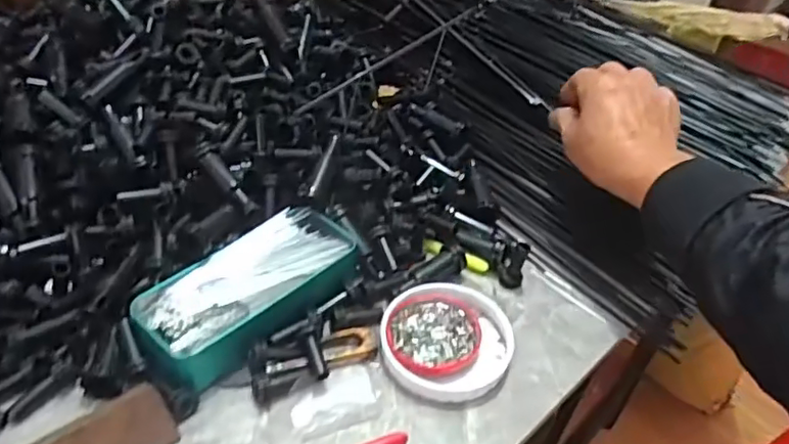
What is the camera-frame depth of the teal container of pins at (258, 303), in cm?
42.9
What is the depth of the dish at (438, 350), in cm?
42.2
